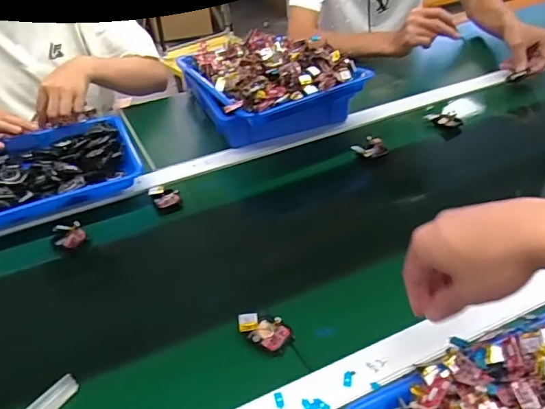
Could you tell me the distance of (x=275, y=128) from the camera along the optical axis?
2.581 ft

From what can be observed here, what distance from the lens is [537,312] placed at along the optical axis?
1.527ft

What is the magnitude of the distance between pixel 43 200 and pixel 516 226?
586 mm

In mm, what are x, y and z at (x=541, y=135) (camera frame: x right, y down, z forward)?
(650, -167, 1193)

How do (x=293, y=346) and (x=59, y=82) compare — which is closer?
(x=293, y=346)

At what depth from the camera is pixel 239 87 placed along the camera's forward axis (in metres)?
0.78

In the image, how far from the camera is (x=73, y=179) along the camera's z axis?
0.69 metres

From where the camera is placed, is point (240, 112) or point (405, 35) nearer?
point (240, 112)

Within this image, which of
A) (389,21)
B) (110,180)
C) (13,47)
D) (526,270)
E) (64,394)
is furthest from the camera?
(389,21)

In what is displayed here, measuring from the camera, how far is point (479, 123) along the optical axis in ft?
4.16

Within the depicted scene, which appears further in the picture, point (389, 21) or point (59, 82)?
point (389, 21)

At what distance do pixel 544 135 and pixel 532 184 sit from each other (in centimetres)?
15.8

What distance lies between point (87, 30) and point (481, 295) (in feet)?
2.85

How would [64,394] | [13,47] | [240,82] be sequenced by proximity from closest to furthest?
[64,394] < [240,82] < [13,47]

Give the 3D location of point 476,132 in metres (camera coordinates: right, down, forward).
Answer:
(0.530, -0.189, 1.283)

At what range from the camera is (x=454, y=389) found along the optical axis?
15.28 inches

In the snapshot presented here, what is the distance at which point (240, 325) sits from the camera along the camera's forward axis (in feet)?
1.64

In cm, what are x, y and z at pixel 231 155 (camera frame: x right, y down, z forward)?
(-6.7, -8.0, 79.3)

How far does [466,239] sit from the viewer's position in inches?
12.96

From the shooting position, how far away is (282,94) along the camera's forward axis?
72.0cm

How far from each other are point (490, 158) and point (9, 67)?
115.4 centimetres

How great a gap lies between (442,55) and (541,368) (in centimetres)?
108.2

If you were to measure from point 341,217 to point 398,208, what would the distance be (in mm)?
158
